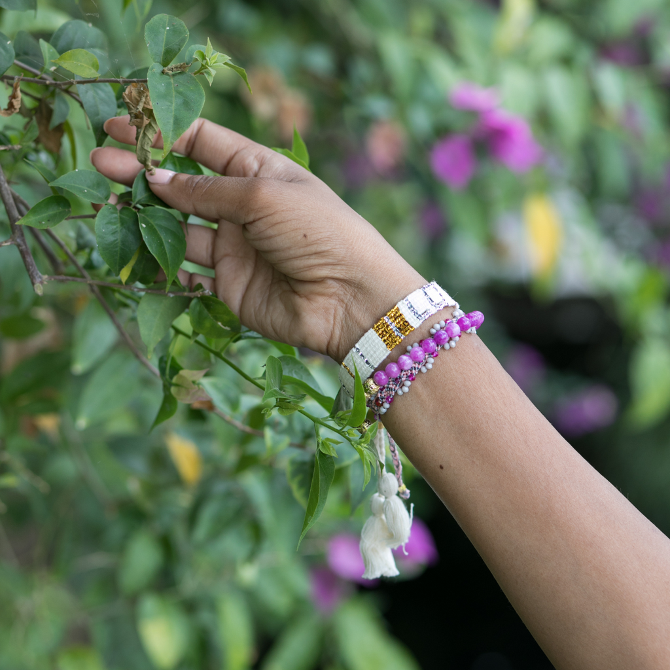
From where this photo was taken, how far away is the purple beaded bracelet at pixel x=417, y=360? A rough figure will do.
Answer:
Approximately 16 inches.
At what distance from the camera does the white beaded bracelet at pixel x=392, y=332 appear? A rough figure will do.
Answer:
16 inches.
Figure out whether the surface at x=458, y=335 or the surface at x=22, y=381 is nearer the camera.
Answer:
The surface at x=458, y=335, it seems.
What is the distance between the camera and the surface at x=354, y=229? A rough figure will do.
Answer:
Estimated at 16 inches.
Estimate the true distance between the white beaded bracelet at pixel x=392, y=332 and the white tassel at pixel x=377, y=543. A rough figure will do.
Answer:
Looks like 4 inches.
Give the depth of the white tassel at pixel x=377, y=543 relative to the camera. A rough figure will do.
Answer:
Close to 16 inches.
